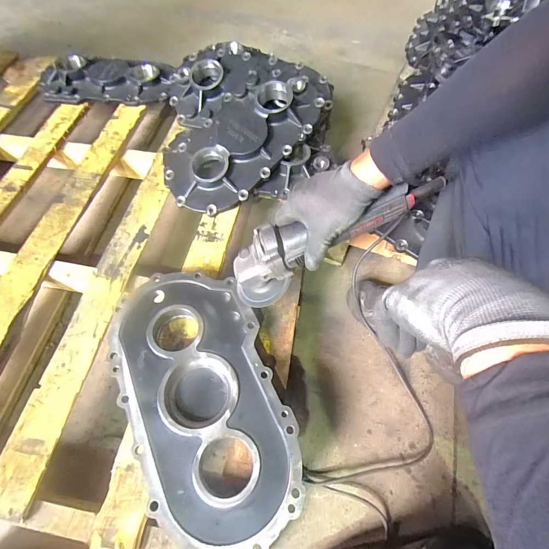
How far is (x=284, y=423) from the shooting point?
18.36 inches

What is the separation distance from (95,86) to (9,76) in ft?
1.188

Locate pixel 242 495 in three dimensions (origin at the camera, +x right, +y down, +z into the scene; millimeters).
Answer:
(-40, 284, 418)

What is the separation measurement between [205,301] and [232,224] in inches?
8.17

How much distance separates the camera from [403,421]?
0.596 m

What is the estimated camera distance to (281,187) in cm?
72.6

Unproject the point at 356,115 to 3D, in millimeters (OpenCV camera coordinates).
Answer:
(266, -513, 1051)

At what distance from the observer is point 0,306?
0.580 m

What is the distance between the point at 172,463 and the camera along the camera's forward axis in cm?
43.2

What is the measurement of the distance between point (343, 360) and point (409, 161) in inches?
16.39

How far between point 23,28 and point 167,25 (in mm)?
637

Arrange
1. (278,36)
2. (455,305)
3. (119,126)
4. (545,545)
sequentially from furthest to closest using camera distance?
(278,36), (119,126), (455,305), (545,545)

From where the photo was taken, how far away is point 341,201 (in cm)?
38.2

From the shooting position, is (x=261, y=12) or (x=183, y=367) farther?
(x=261, y=12)

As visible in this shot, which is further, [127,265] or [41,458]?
[127,265]

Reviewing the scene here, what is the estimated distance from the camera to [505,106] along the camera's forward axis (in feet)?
1.065

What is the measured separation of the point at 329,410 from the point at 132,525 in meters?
0.348

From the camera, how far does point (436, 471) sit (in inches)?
21.88

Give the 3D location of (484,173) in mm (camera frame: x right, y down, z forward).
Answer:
(263, -126, 407)

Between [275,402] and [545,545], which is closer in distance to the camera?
[545,545]

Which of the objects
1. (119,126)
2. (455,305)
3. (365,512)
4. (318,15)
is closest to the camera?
(455,305)

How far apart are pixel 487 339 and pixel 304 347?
50.6 cm

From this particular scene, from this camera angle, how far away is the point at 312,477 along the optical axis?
1.793 feet
